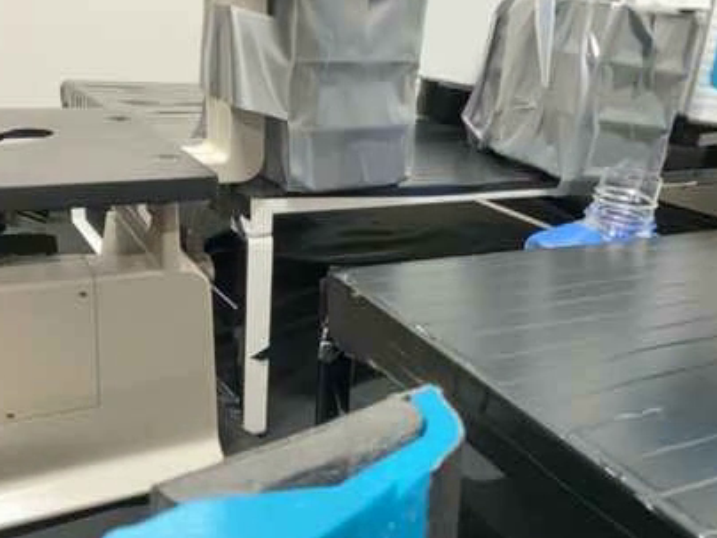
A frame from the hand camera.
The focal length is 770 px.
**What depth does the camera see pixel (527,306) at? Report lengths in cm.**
About 30.0 centimeters.

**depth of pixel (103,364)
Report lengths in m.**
About 0.400 meters.

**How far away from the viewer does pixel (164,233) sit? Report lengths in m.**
About 0.397 meters.

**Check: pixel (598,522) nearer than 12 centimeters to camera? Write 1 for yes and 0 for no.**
0

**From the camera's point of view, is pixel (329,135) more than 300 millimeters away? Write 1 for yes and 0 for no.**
1

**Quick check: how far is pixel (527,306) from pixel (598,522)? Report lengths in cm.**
About 11.5 centimeters.

